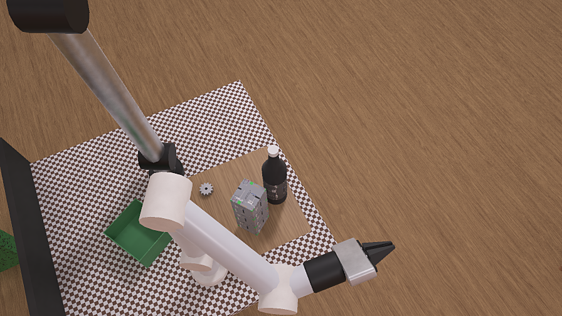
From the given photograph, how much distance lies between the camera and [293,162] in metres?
2.397

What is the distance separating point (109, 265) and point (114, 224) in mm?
129

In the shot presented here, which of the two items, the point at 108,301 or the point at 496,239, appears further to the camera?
the point at 496,239

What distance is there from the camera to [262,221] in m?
1.290

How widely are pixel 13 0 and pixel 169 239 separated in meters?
0.807

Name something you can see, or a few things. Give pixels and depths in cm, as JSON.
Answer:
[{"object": "bottle", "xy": [275, 177], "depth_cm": 119.6}, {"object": "gear", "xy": [206, 189], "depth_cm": 139.6}, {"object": "box", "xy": [250, 206], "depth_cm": 113.4}, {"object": "bin", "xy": [137, 235], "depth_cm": 131.8}]

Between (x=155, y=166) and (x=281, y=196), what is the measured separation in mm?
409

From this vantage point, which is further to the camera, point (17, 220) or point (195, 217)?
point (17, 220)

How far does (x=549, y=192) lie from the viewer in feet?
7.477

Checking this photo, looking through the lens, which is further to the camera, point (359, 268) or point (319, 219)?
point (319, 219)

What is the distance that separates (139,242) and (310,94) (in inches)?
63.91

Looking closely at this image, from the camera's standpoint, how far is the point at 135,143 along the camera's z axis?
115.4 cm

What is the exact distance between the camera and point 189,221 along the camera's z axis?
798mm

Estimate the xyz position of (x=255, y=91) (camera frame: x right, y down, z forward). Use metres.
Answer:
(-0.164, -0.432, 2.654)

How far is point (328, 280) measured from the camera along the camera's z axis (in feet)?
2.897

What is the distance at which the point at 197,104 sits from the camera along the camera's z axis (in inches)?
61.87

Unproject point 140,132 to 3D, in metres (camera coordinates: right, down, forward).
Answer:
(-0.378, -0.068, 1.106)

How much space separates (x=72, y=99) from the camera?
264.3 centimetres
